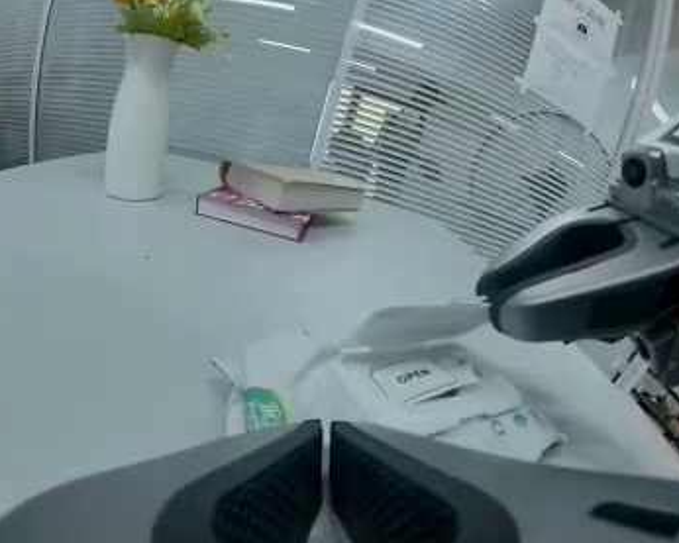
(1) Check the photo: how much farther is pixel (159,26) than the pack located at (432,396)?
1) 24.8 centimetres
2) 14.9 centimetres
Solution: 2
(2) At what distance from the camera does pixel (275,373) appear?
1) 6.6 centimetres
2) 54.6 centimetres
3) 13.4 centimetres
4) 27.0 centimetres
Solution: 3
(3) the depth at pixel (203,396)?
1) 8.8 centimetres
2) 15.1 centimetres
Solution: 2
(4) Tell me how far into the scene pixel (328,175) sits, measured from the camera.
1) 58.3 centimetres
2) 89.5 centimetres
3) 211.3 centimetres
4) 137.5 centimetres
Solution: 1
